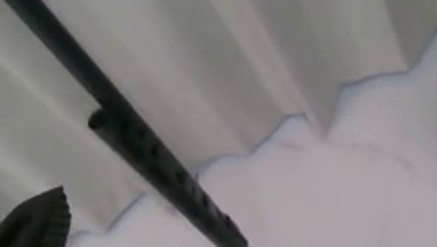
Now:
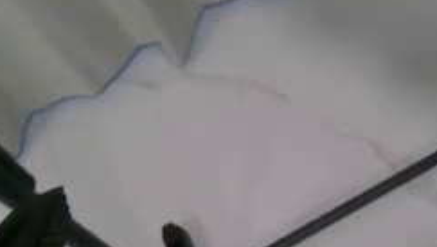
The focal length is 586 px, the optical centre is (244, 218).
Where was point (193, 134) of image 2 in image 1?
[331, 192]
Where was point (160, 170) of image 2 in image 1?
[303, 220]
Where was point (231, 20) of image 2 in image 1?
[365, 95]
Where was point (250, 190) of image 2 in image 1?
[381, 242]
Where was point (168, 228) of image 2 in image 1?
out of view
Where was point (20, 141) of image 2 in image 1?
hidden
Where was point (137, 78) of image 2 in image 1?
[283, 141]
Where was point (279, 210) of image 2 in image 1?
out of view
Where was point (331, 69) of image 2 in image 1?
out of view
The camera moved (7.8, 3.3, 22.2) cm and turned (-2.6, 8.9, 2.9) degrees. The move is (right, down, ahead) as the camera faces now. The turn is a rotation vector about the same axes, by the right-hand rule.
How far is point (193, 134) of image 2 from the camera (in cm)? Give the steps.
Match in image 1: (331, 192)
Lens distortion: small
Without the rotation = (331, 192) rotated by (2.6, -8.9, -2.9) degrees = (237, 164)
Disparity in x = 237 - 193 = 44 px
Pixels from centre = 237 - 244 = -7 px
Depth = (focal length × move right - pixels from centre × move ahead) / disparity = (586 × 7.8 - (-7) × 22.2) / 44 = (4570.8 - (-155.4)) / 44 = 4726.2 / 44 = 107.4 cm
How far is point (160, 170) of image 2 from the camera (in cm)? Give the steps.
Match in image 1: (303, 220)
Lens distortion: small
Without the rotation = (303, 220) rotated by (2.6, -8.9, -2.9) degrees = (211, 193)
Disparity in x = 211 - 160 = 51 px
Pixels from centre = 211 - 244 = -33 px
Depth = (focal length × move right - pixels from centre × move ahead) / disparity = (586 × 7.8 - (-33) × 22.2) / 51 = (4570.8 - (-732.6)) / 51 = 5303.4 / 51 = 104.0 cm
